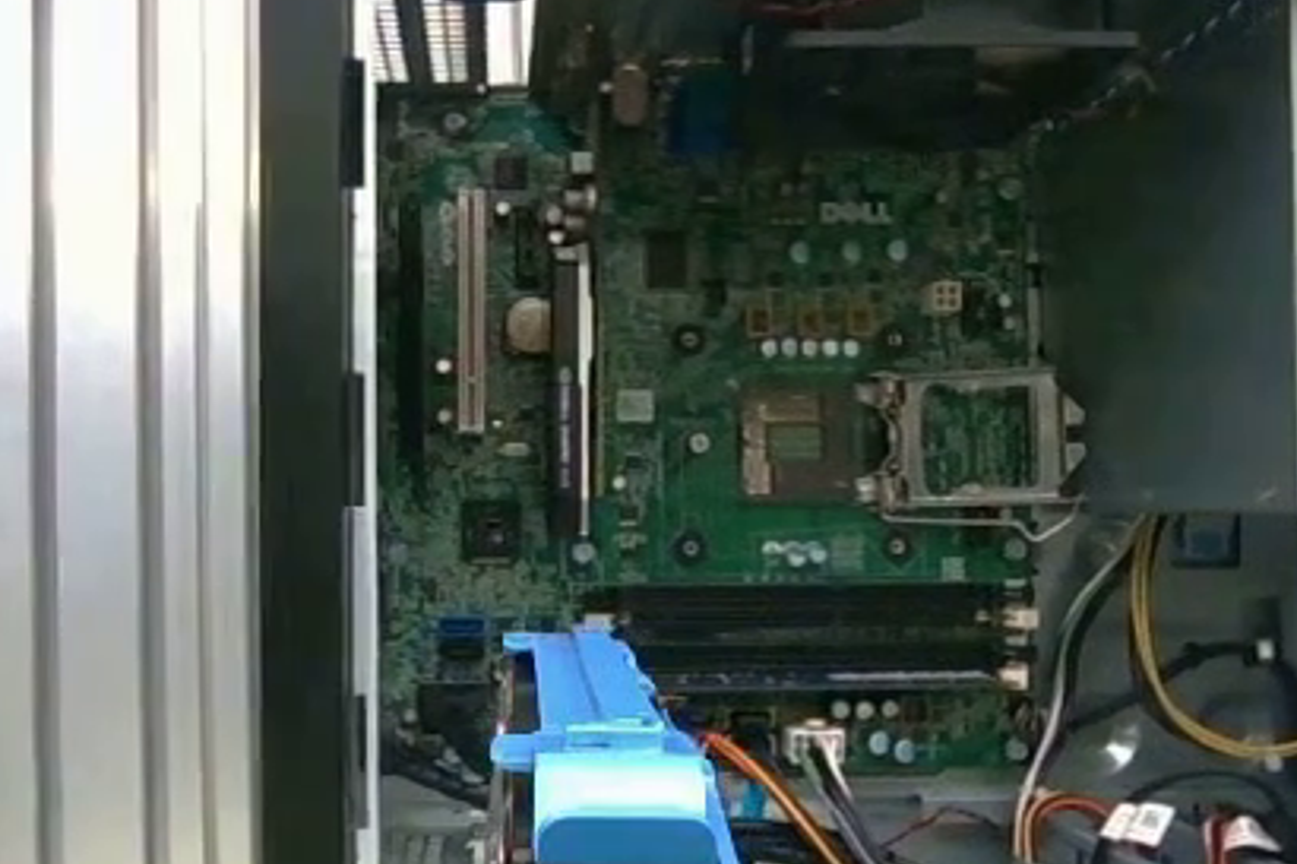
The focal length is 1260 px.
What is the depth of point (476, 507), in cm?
44.8
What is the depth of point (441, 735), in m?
0.417
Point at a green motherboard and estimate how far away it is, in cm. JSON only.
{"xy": [650, 337], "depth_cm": 45.2}
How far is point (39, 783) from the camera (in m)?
0.463
